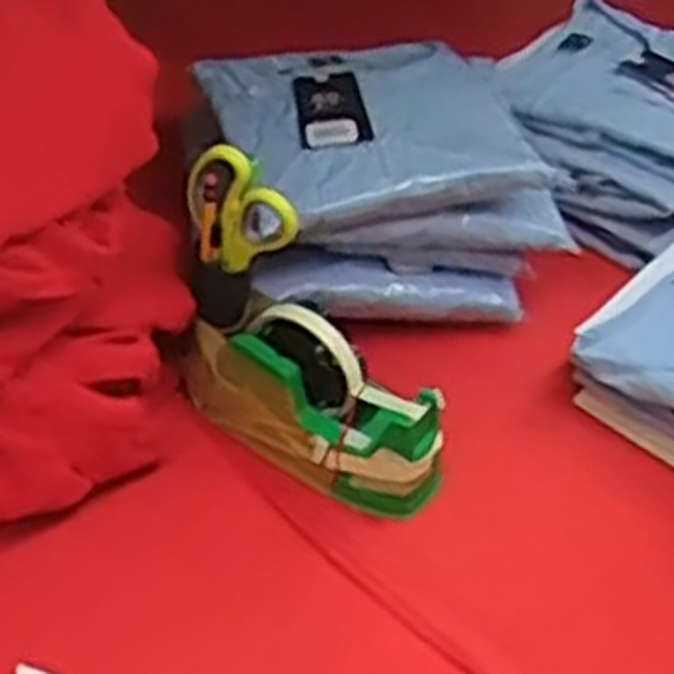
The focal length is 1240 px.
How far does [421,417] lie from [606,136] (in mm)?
354

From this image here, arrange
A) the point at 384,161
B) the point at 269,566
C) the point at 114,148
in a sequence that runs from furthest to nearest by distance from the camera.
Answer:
the point at 384,161 → the point at 269,566 → the point at 114,148

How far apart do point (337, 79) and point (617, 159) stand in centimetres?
23.4

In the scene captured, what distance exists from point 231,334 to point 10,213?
0.20 m

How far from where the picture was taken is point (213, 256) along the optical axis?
2.502ft

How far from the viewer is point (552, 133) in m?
1.00

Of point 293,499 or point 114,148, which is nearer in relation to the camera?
point 114,148

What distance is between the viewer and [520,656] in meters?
0.71

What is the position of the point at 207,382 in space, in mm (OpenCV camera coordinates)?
(-85, 30, 821)

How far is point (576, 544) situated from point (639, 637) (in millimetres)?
73

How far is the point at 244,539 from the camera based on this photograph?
75.4 centimetres

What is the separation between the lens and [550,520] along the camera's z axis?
78.6cm

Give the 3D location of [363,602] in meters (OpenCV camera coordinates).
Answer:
(0.016, 0.154, 0.727)

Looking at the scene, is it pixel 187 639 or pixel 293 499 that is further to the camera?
pixel 293 499

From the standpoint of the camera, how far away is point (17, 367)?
702mm

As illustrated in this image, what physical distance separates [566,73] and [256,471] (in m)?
0.47

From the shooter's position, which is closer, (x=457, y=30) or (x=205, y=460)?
(x=205, y=460)

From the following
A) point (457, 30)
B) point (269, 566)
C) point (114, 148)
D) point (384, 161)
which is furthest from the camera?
point (457, 30)

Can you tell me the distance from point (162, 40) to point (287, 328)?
956 mm

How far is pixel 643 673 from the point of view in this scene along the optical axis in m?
0.71

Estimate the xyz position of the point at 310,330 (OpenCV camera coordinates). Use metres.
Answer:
(-0.016, -0.004, 0.762)

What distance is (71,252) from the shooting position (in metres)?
0.66

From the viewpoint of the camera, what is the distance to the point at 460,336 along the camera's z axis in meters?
0.90
